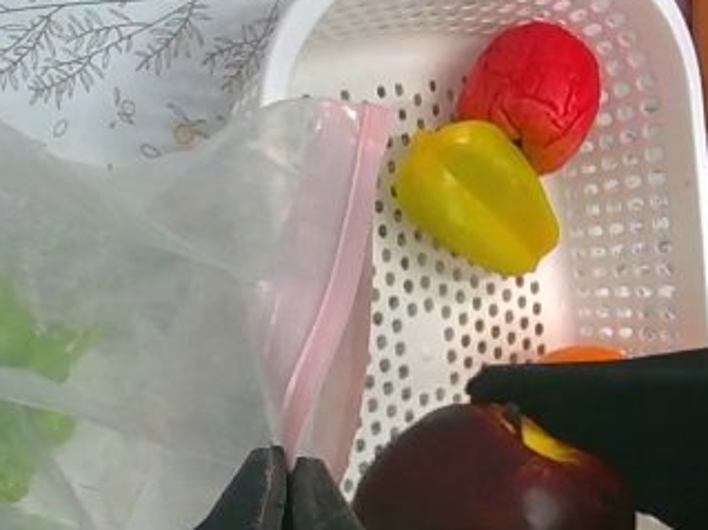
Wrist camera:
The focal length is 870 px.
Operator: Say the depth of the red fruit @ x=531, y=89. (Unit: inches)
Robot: It's roughly 15.4 in from the lens.
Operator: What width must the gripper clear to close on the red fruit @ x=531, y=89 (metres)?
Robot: Something like 0.061 m.
